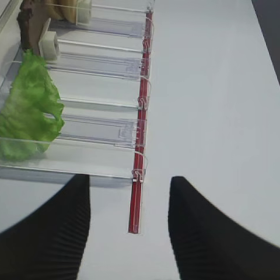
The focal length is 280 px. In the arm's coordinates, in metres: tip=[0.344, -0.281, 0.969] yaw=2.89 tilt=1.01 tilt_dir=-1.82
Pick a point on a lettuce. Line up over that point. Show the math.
Lettuce: pixel (27, 116)
Where the gripper would land: (130, 269)
Gap right in the picture ≈ -0.105 m
Gap up in the picture ≈ 0.131 m
Picture right, in the arm's axes = (cos(yaw), sin(yaw)) = (cos(2.89), sin(2.89)) = (-0.969, 0.249)
Picture up, in the arm's axes = (-sin(yaw), cos(yaw)) = (-0.249, -0.969)
Move = gap right · picture right + gap up · picture up = -0.105 · (-0.969, 0.249) + 0.131 · (-0.249, -0.969) = (0.069, -0.153) m
Target = tip + move = (0.344, -0.281) + (0.069, -0.153) = (0.413, -0.434) m
Distance to move = √(0.069² + (-0.153)²) = 0.168 m
Lined up before moving (within 0.02 m)? 0.168 ≥ 0.02, so no
